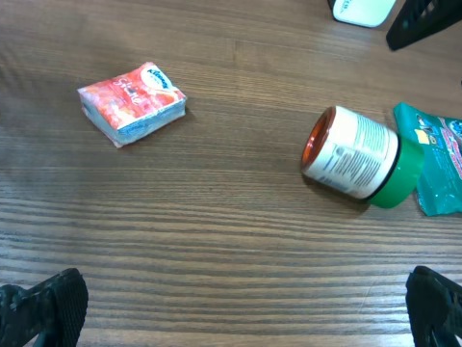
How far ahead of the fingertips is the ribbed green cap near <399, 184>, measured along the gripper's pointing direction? 0.156m.
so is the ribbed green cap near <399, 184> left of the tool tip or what Nope.
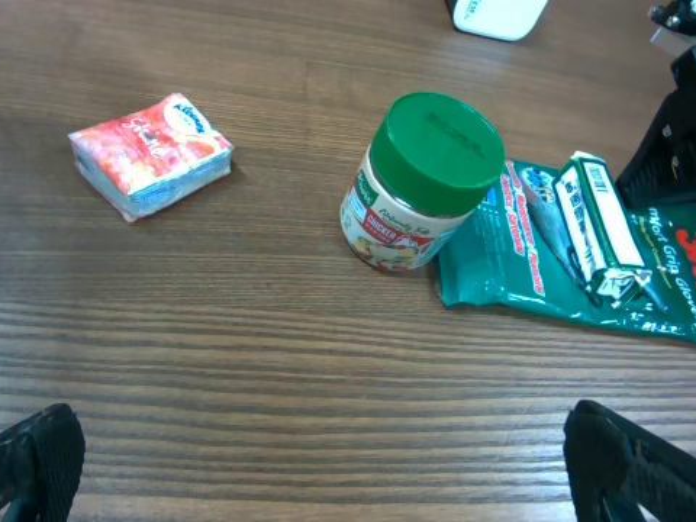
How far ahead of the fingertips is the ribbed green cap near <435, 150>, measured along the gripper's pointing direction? 0.160m.
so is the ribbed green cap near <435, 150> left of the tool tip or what Nope.
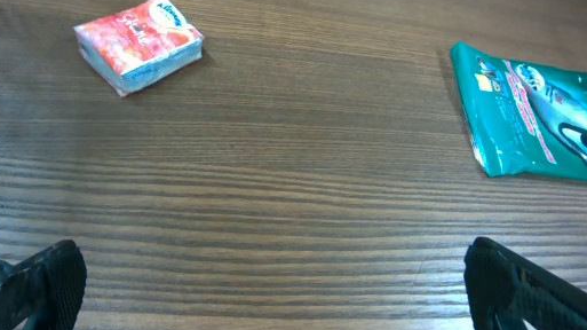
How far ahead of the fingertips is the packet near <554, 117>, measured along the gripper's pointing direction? 0.249m.
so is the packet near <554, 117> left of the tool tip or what Nope.
